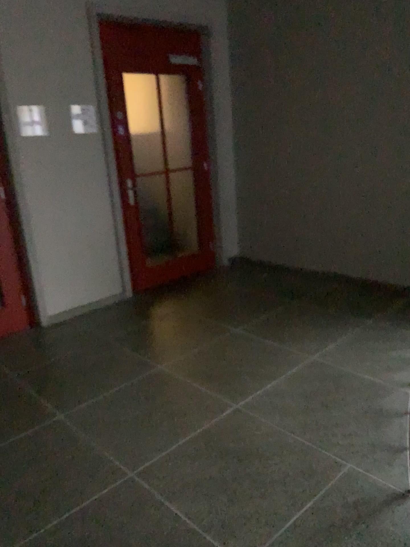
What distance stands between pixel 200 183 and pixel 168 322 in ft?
5.89

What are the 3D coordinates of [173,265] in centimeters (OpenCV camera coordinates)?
(-32, -3, 471)

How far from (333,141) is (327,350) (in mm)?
1990

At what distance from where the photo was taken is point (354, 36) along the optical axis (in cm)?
369

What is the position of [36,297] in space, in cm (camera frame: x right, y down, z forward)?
(-136, 24, 371)

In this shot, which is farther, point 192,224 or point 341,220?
point 192,224

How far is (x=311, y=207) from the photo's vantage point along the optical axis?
4391 mm

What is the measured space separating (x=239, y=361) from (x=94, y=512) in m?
1.36

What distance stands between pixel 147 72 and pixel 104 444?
10.8 ft

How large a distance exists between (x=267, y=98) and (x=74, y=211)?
215cm

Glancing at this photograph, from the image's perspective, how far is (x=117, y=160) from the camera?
160 inches

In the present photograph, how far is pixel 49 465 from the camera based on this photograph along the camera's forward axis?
2.12 metres

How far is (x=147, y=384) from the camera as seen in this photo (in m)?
2.74

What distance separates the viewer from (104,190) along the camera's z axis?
158 inches

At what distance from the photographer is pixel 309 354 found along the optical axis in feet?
9.73

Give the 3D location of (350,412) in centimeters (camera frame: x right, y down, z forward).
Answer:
(75, 74, 235)

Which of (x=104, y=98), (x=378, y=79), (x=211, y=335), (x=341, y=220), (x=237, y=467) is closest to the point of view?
(x=237, y=467)

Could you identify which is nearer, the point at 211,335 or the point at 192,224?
the point at 211,335

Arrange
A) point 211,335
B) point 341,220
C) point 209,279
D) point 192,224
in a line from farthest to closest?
point 192,224 > point 209,279 > point 341,220 > point 211,335

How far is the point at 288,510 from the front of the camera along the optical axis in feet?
5.81

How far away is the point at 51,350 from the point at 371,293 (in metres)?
2.63

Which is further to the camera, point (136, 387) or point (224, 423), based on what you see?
point (136, 387)

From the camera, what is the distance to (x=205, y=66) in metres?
4.55
